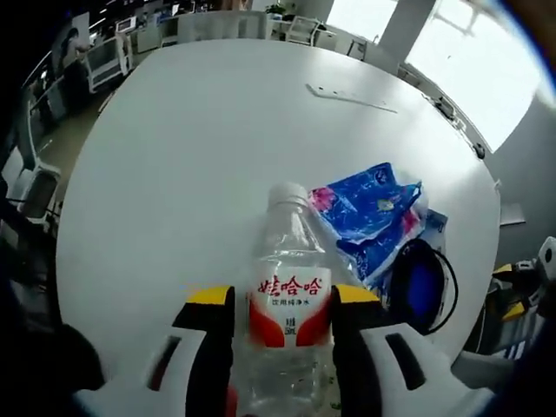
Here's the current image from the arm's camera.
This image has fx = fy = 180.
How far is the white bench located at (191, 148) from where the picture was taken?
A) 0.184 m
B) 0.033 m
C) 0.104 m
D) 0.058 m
A

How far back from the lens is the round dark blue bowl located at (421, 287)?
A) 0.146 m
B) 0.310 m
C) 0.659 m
A

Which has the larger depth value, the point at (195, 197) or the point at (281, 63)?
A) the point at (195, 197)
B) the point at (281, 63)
B

